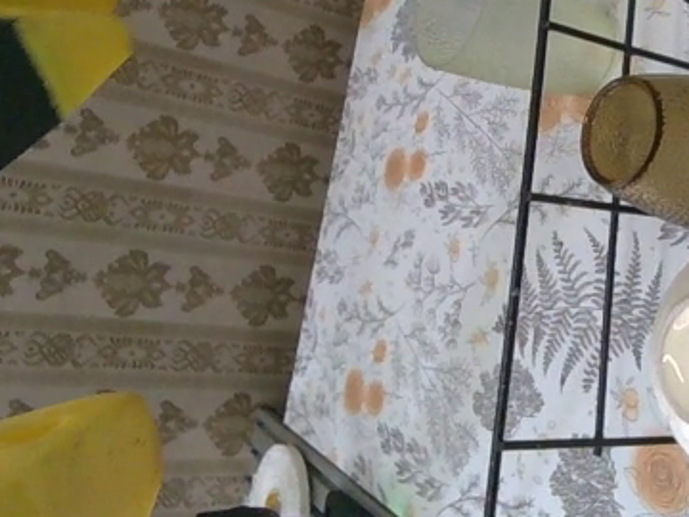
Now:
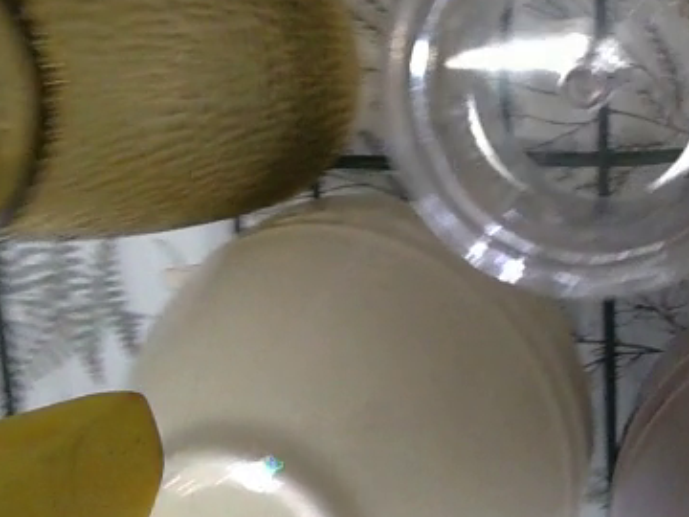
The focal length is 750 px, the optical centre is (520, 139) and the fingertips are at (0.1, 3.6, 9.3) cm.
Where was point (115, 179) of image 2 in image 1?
[676, 176]
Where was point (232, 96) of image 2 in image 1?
out of view
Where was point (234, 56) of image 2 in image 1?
out of view
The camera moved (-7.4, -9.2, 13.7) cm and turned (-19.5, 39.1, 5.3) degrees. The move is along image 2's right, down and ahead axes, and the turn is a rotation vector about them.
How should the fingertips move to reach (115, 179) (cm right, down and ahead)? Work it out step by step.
Match in image 1: (676, 176)
Lens distortion: small
With the camera's turn undone = (676, 176) rotated by (19.5, -39.1, -5.3) degrees = (110, -97)
Parallax in y = -97 - 179 = -276 px
Pixels from centre = -97 - 139 = -236 px
Depth = (focal length * move down - pixels from centre * move ahead) / parallax = (750 * (-9.2) - (-236) * 13.7) / (-276) = (-6900 - (-3233.2)) / (-276) = -3666.8 / (-276) = 13.3 cm
Right of the camera = (x - centre x) * depth / focal length = (115 - 520) * 13.3 / 750 = -7.2 cm
Down from the camera = (y - centre y) * depth / focal length = (179 - 139) * 13.3 / 750 = 0.7 cm
From the fingertips = (right, down, depth) - fingertips = (-7.2, 0.7, 13.3) - (0.1, 3.6, 9.3) = (-7.3, -2.9, 4.0) cm
Between the fingers? no
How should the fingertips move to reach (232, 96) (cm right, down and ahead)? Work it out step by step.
Match in image 1: out of view, so can't triangulate
Depth ≈ 14.3 cm
Right of the camera = (x - centre x) * depth / focal length = (232 - 520) * 14.3 / 750 = -5.5 cm
Down from the camera = (y - centre y) * depth / focal length = (96 - 139) * 14.3 / 750 = -0.8 cm
From the fingertips = (right, down, depth) - fingertips = (-5.5, -0.8, 14.3) - (0.1, 3.6, 9.3) = (-5.6, -4.4, 5.0) cm
Between the fingers? no
